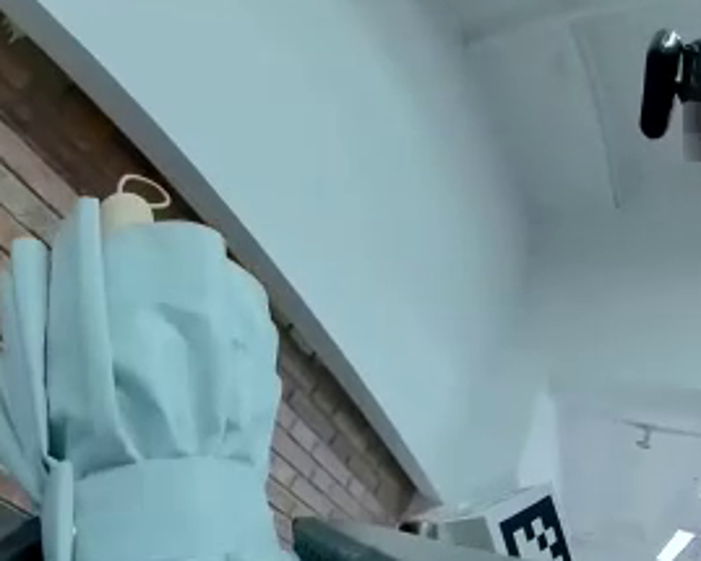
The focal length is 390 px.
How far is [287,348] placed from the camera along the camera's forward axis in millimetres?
995

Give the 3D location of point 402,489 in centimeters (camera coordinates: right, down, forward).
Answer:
(24.9, 79.4, 149.9)

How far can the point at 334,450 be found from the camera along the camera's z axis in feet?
3.767

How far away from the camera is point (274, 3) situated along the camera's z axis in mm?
850

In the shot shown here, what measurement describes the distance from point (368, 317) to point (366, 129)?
19.18 inches

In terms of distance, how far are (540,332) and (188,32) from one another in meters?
1.875

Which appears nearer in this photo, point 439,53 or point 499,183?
point 439,53

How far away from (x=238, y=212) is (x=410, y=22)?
1120 millimetres

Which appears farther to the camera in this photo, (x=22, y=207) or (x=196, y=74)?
(x=196, y=74)

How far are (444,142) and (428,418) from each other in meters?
0.930

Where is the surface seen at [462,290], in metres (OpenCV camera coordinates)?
(0.403, 0.033, 1.518)

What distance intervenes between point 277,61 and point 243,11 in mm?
129

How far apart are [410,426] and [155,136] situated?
3.485ft

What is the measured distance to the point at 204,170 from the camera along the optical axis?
66.3cm

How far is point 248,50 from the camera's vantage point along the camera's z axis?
0.772 m

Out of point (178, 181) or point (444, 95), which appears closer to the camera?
point (178, 181)

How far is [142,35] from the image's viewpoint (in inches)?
22.78

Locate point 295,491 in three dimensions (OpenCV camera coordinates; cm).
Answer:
(-11.7, 58.2, 101.5)

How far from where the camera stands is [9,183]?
0.485m

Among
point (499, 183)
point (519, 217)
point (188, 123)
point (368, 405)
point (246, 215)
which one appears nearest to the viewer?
point (188, 123)

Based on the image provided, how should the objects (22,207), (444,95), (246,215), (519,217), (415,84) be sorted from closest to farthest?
(22,207) → (246,215) → (415,84) → (444,95) → (519,217)

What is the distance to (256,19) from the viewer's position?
0.799 metres

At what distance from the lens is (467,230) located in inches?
61.85
